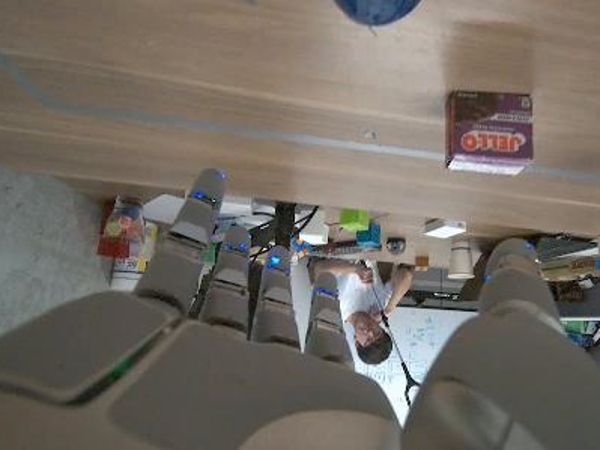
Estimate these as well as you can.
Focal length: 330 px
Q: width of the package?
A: Around 9.2 cm, I'd say.
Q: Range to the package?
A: I'd say 35.9 cm.
